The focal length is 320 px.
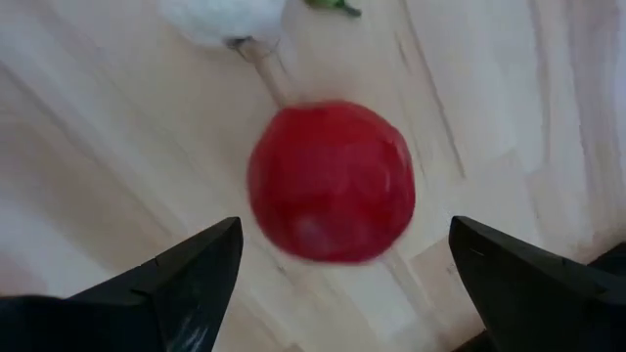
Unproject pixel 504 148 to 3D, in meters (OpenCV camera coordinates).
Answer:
(0.109, -0.017, 0.184)

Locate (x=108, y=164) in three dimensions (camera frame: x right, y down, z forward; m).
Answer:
(-0.089, -0.006, 0.135)

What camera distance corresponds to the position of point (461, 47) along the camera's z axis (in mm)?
155

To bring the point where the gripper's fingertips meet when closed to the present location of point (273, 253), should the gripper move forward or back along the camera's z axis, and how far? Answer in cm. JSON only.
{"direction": "forward", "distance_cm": 6.2}

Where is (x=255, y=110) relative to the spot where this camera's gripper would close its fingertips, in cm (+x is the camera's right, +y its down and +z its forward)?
(-3.8, -4.8, 3.3)

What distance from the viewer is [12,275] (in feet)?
0.47

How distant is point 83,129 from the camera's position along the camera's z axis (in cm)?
12.8

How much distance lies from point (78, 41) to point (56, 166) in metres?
0.05

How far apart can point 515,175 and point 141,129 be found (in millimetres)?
206

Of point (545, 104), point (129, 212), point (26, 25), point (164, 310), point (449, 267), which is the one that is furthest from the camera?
point (449, 267)

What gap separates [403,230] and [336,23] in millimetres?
91

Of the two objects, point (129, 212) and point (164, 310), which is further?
point (129, 212)

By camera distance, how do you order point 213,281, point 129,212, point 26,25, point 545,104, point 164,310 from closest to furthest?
point 164,310 < point 213,281 < point 26,25 < point 129,212 < point 545,104

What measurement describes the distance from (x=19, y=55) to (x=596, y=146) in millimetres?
300

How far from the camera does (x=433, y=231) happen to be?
19.4 centimetres

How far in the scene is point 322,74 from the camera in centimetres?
14.3

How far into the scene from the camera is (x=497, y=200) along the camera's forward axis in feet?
0.65

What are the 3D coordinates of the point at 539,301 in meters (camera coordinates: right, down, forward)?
(0.049, 0.027, 0.069)

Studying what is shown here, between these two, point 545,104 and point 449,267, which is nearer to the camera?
point 545,104

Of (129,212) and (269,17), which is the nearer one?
(269,17)

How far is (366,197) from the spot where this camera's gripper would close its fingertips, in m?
0.01

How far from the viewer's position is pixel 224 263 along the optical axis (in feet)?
0.30

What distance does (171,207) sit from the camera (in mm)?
148

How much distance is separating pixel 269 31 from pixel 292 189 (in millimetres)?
53

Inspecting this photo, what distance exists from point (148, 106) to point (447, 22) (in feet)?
0.46

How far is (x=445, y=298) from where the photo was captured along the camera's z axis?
21.9cm

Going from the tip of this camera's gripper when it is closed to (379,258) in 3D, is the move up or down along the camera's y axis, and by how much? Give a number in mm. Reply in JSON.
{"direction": "down", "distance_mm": 30}
